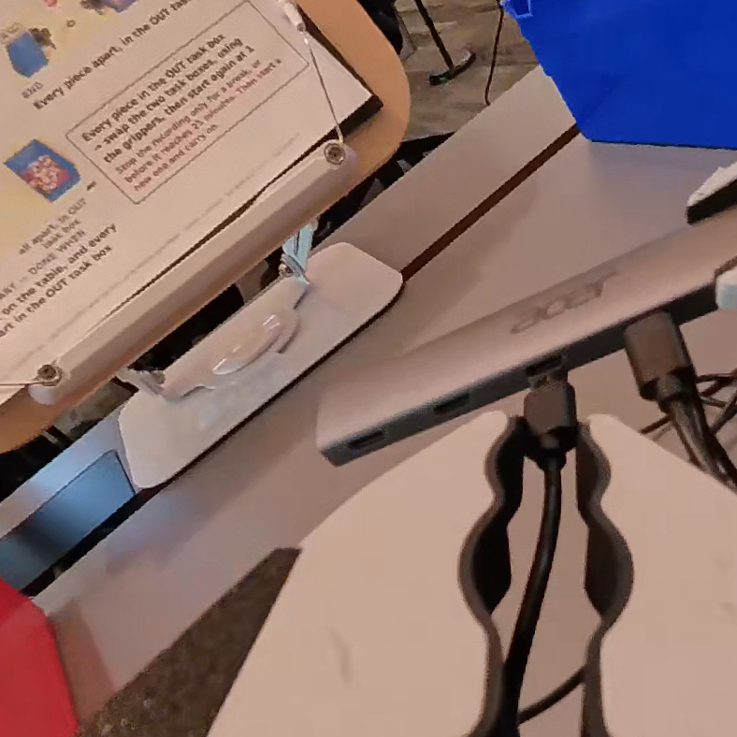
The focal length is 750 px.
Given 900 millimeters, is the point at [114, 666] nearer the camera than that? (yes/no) Yes.
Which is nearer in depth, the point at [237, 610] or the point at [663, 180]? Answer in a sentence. Looking at the point at [237, 610] and the point at [663, 180], what sits nearer the lens is the point at [237, 610].
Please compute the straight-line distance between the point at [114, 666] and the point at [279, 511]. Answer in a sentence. The straight-line distance between the point at [114, 666] and the point at [279, 511] is 110 millimeters.
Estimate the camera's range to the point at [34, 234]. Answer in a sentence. Measured from the camera, the point at [34, 234] is 448 millimeters away.
